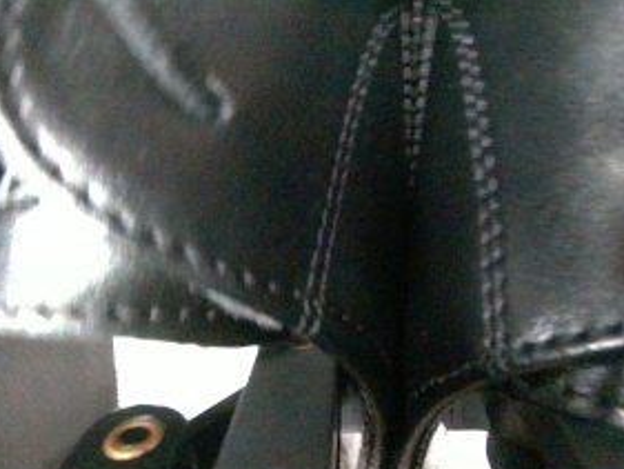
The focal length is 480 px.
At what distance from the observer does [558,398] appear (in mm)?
59

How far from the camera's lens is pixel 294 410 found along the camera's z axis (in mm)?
61

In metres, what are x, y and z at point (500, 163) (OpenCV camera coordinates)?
(0.027, -0.010, 0.067)

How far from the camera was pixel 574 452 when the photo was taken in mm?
53

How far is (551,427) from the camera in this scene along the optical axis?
2.25 inches

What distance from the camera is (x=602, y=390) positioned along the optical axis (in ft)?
0.186

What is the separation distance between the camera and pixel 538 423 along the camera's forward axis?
59 millimetres

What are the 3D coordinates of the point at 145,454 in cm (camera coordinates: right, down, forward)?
(-1.9, 2.5, 5.8)

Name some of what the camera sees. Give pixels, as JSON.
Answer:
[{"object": "shoe leather", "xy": [414, 163]}]

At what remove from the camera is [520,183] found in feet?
0.210

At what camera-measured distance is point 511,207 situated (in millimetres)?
64
